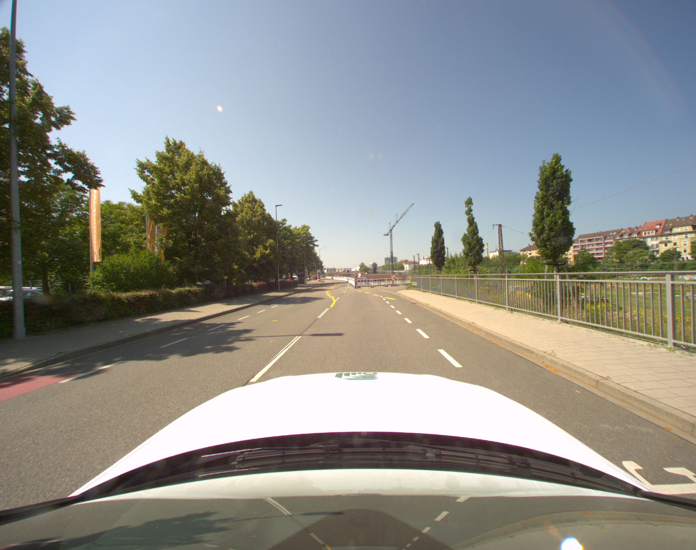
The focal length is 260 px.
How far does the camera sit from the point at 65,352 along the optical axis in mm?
5675

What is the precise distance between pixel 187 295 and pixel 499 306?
50.6 feet

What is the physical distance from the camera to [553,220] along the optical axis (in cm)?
935

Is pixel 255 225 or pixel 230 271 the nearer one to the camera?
pixel 230 271

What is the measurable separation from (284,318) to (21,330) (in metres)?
6.96

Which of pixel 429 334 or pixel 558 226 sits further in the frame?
pixel 558 226

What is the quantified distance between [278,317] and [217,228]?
11779mm

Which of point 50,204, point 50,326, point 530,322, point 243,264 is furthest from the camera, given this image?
point 243,264

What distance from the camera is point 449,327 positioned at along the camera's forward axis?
293 inches

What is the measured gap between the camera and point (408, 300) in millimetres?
15686

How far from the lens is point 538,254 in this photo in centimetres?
1015

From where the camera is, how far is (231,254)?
20.7 meters

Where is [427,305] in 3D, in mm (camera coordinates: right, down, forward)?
(3461, 1471, 12071)

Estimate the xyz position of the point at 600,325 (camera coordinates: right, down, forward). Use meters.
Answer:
(5.49, 1.13, 5.76)

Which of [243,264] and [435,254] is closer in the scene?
[243,264]

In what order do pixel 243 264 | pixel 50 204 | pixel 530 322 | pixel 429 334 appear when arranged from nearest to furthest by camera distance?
pixel 429 334, pixel 530 322, pixel 50 204, pixel 243 264

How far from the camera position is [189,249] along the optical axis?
19.0 m

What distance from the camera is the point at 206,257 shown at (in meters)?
18.2

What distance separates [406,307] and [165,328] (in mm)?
9329

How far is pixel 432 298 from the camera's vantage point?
1480 cm

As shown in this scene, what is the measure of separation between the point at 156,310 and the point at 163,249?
5.84 m

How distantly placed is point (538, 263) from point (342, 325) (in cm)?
911

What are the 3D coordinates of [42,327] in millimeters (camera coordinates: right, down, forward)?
(-9183, 1584, 7701)
